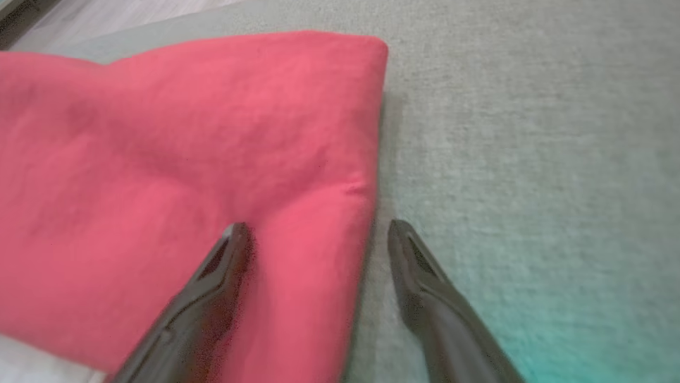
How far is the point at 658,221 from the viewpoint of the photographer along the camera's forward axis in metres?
0.09

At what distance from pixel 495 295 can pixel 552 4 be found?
137 millimetres

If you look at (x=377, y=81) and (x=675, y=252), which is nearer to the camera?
(x=675, y=252)

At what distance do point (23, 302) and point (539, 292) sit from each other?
0.14 m

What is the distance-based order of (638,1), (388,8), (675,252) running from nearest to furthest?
(675,252), (638,1), (388,8)

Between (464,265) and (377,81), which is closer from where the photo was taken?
(464,265)

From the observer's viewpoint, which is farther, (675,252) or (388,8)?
(388,8)

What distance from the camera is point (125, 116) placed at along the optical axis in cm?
11.1

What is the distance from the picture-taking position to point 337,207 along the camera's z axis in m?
0.09

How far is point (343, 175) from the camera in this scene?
0.10 meters

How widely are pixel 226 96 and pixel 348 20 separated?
0.11 metres

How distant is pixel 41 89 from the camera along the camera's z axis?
12.2cm

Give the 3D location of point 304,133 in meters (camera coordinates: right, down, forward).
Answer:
(-0.011, -0.017, 0.103)

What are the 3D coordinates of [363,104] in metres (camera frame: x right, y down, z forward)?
(0.007, -0.027, 0.111)

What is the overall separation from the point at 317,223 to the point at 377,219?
22 mm

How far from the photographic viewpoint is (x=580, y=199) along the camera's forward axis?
0.319 ft

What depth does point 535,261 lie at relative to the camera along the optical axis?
0.295 feet

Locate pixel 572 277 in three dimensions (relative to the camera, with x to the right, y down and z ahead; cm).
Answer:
(5.6, 2.1, 8.6)

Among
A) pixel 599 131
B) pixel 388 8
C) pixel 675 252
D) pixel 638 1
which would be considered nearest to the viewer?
pixel 675 252

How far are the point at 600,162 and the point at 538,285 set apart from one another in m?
0.04

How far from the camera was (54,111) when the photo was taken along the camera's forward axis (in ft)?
0.39

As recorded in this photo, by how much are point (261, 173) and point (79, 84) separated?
0.259 feet

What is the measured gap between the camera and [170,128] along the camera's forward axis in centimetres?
10.7
